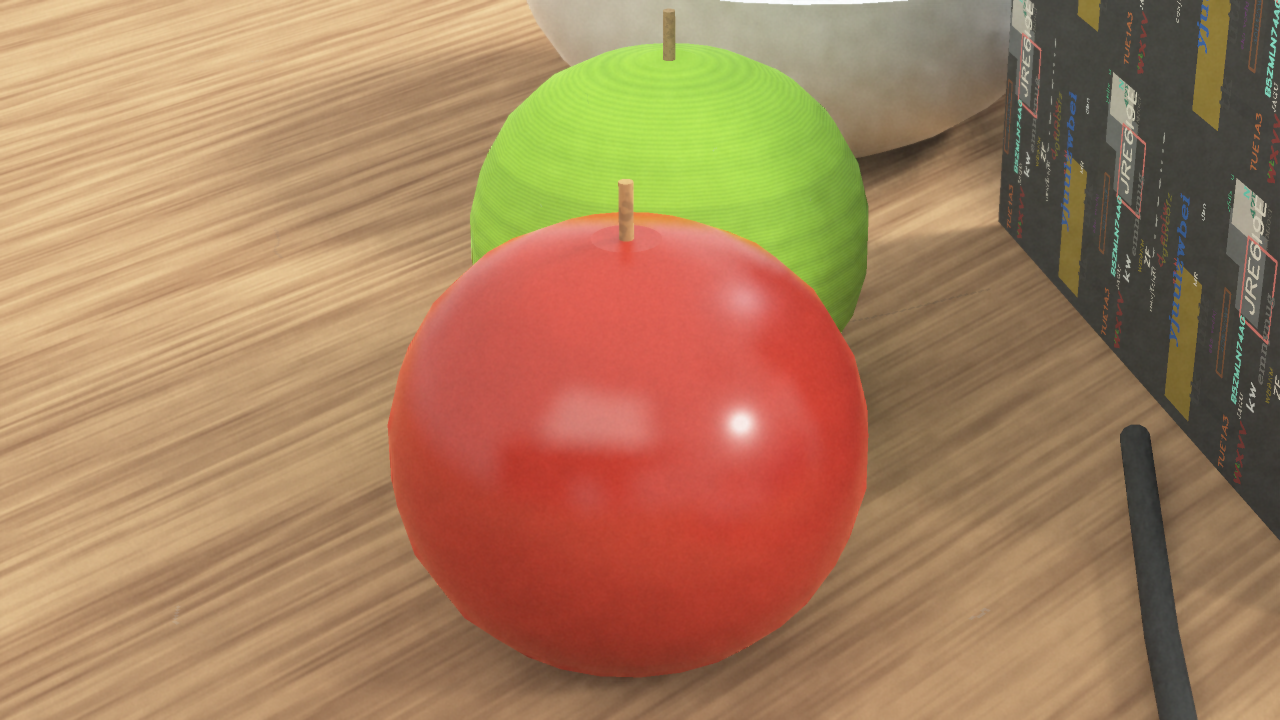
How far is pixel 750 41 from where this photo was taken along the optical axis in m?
0.583

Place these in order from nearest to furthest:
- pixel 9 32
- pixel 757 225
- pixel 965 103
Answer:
pixel 757 225 < pixel 965 103 < pixel 9 32

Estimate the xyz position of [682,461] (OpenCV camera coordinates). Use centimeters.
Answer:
(0.7, 1.6, 37.5)

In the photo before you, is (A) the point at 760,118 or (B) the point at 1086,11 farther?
(B) the point at 1086,11

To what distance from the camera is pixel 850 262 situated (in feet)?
1.575

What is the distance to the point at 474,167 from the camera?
2.102ft

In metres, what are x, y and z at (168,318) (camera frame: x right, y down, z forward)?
(-0.110, -0.010, 0.555)

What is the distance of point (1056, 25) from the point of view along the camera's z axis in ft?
1.799

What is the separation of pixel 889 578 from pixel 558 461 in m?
0.097

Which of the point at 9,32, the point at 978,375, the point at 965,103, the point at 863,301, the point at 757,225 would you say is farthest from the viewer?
the point at 9,32

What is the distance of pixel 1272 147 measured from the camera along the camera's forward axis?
444mm

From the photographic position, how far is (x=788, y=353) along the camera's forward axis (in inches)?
15.27

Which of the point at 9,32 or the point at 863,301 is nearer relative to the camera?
the point at 863,301

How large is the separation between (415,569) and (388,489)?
0.106 feet

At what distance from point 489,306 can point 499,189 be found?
3.56 inches

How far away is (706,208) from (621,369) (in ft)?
0.291

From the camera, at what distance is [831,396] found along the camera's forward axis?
1.288ft

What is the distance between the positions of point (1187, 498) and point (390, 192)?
24.1cm

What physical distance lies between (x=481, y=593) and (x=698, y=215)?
0.101m

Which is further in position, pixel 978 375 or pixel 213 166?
pixel 213 166

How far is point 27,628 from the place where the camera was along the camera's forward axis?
1.426 feet

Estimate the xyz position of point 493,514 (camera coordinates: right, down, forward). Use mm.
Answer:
(-23, 25, 382)

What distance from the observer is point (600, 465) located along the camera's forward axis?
1.229 feet
